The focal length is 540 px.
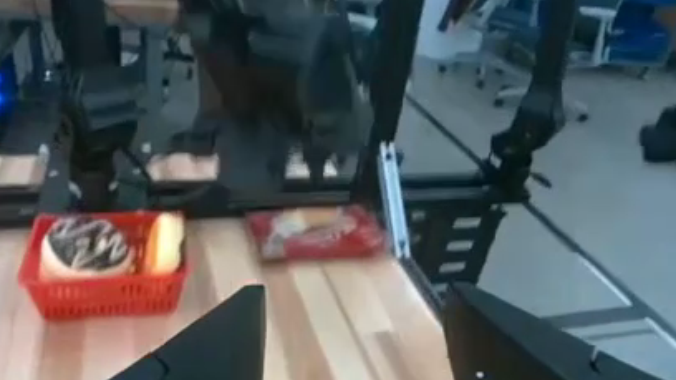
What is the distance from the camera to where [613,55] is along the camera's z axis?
5.168 m

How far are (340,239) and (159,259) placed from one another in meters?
0.242

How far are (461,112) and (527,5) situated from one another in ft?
4.124

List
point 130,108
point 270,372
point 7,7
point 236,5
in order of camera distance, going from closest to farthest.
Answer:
point 236,5 < point 270,372 < point 130,108 < point 7,7

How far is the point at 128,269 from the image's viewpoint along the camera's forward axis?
516 millimetres

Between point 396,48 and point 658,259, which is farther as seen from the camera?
point 658,259

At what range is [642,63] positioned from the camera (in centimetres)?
530.9

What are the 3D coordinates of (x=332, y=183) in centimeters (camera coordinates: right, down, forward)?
(-1.0, -1.0, 81.7)

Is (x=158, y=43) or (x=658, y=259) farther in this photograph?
(x=658, y=259)

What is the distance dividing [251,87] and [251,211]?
34.0cm

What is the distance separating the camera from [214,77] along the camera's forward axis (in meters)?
0.422

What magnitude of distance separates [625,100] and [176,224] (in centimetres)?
516.9

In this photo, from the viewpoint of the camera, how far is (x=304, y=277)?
63.5 centimetres

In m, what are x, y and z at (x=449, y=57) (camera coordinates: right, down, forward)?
(1.032, -1.231, 5.093)

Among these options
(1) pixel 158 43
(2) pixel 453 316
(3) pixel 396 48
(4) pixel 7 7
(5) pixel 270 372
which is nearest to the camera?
(2) pixel 453 316

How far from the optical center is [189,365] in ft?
0.221

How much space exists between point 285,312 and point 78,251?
21.9 cm

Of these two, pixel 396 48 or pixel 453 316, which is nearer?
pixel 453 316

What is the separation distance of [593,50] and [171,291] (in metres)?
4.571

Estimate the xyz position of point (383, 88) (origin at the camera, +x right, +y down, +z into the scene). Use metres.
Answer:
(0.058, -0.130, 0.704)

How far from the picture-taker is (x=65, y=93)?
0.573 metres

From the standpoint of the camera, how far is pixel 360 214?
752 millimetres

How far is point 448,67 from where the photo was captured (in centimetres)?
507.9
